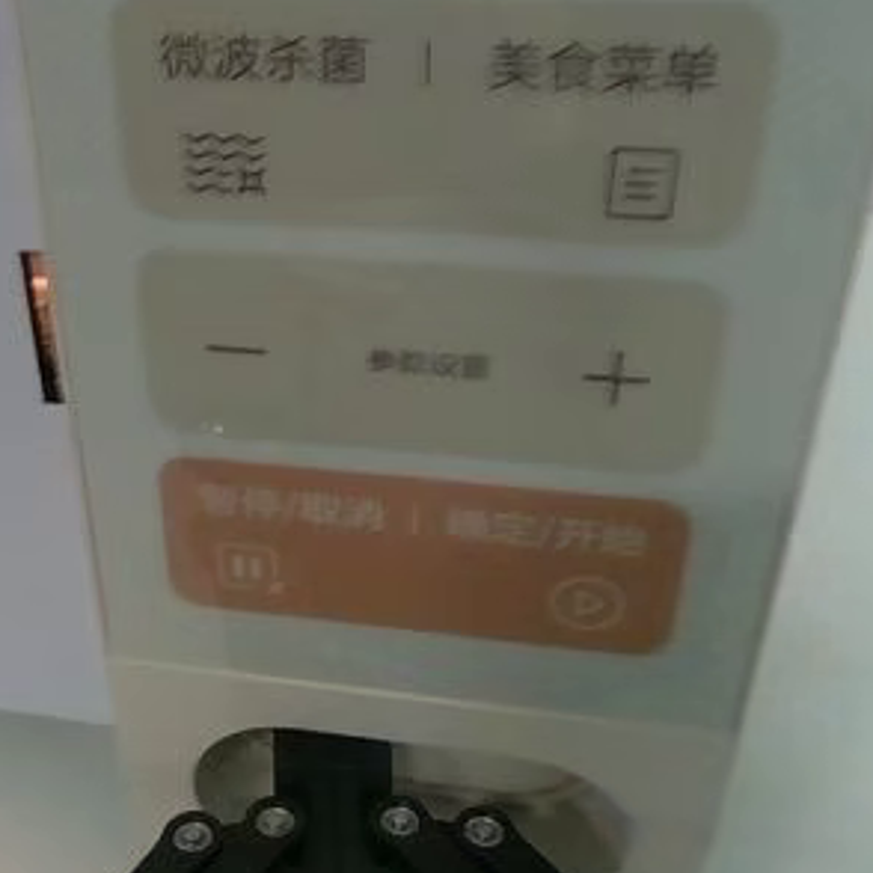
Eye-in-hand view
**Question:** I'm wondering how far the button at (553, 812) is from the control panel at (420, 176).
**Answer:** 10.0 cm.

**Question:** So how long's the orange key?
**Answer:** 5.9 cm.

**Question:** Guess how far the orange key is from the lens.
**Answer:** 13.5 cm.

